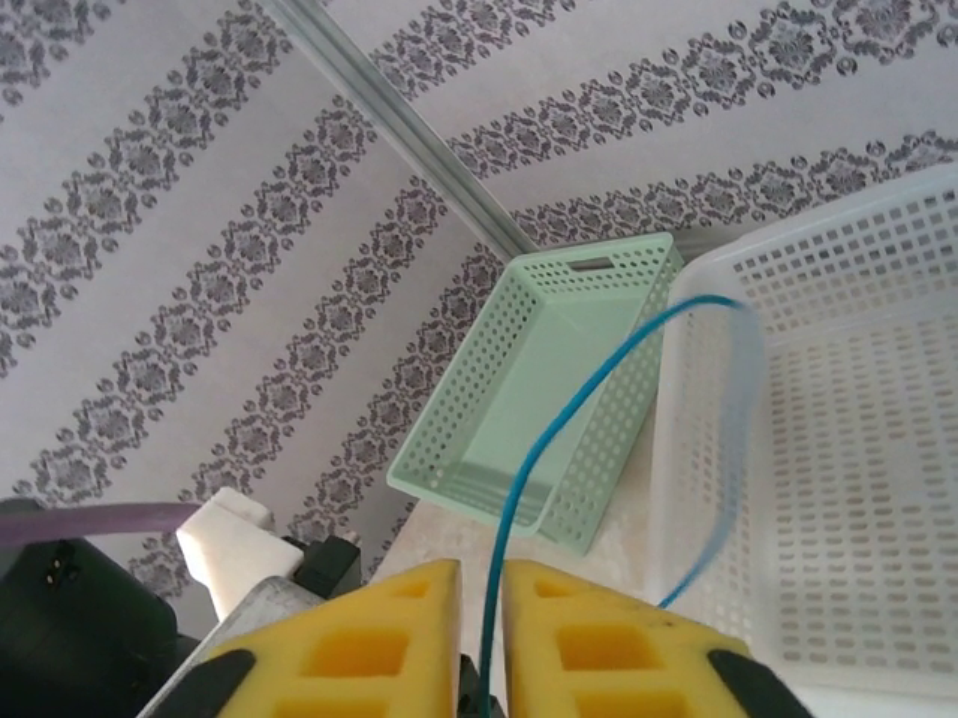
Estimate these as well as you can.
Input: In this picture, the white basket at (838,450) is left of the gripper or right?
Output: Right
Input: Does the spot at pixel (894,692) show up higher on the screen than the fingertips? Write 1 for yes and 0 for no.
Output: 0
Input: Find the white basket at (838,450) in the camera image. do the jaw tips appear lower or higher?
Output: Lower
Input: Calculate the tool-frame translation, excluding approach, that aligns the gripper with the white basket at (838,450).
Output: Right 26.8 cm, down 17.4 cm
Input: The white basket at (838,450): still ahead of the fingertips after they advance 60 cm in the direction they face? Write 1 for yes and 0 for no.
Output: 0
